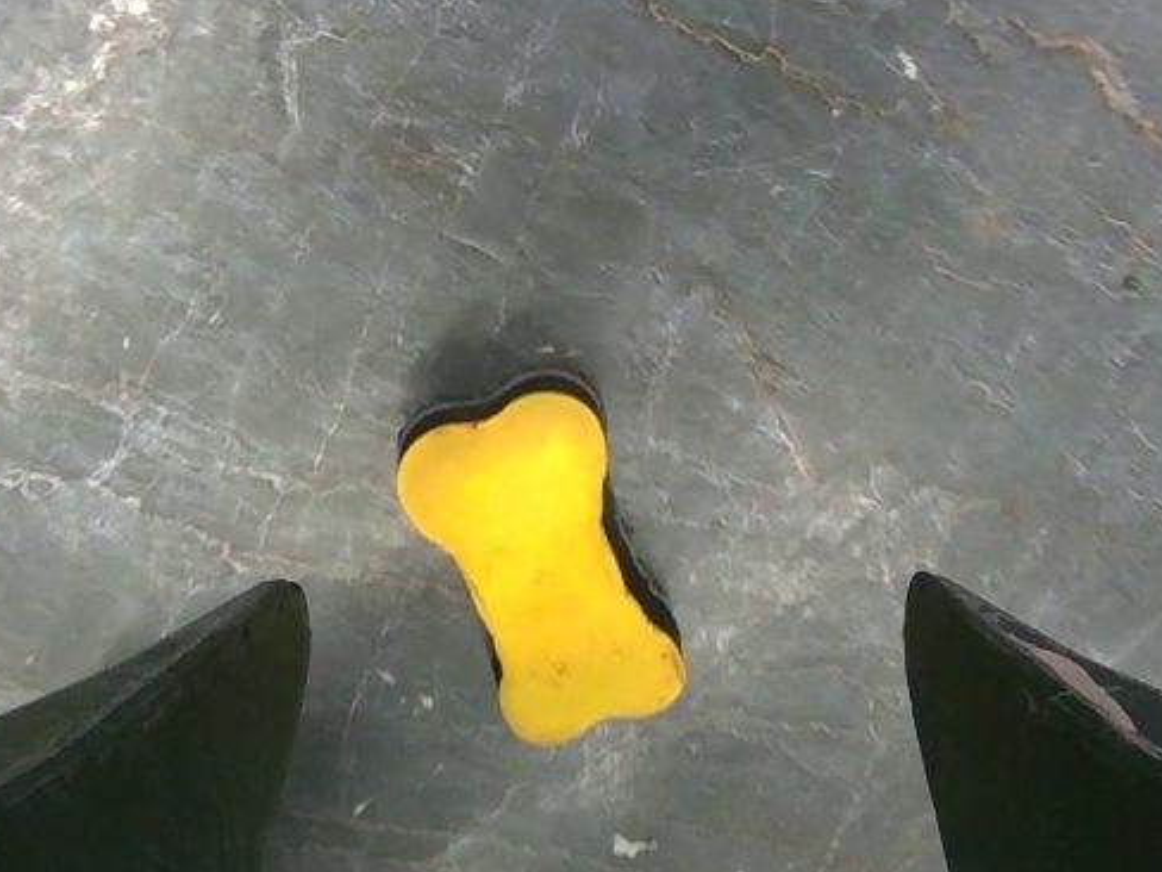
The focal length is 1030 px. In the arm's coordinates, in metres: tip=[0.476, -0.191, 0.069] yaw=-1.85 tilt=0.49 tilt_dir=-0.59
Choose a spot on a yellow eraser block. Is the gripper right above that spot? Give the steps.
Yellow eraser block: at (503, 472)
Going straight down, the gripper lands at: (570, 506)
Error right in the image ≈ -0.011 m
Error up in the image ≈ 0.007 m
Image right, in the arm's axes = (cos(yaw), sin(yaw)) = (cos(-1.85), sin(-1.85)) = (-0.276, -0.961)
Image up, in the arm's axes = (-sin(yaw), cos(yaw)) = (0.961, -0.276)
Move = error right * image right + error up * image up = -0.011 * (-0.276, -0.961) + 0.007 * (0.961, -0.276) = (0.010, 0.009) m
Goal = tip + move = (0.476, -0.191) + (0.010, 0.009) = (0.486, -0.182) m
Length of the move = sqrt(0.010^2 + 0.009^2) = 0.013 m
Lined up (within 0.02 m)? 0.013 < 0.02, so yes
